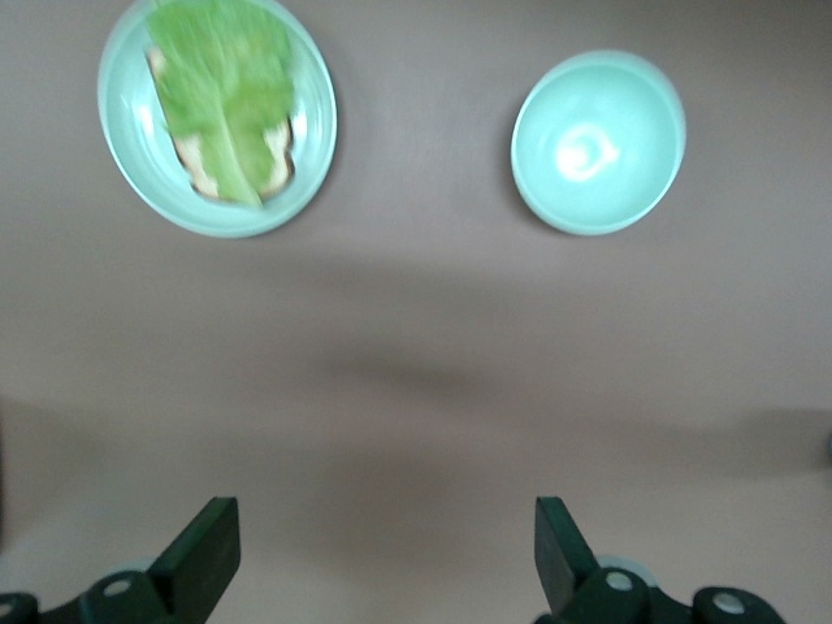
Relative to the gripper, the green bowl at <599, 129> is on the right.
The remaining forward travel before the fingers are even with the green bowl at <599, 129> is 292 mm.
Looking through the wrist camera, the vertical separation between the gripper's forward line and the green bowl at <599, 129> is 202 mm up.
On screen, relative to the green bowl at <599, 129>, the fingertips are lower.
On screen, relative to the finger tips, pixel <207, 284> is higher.
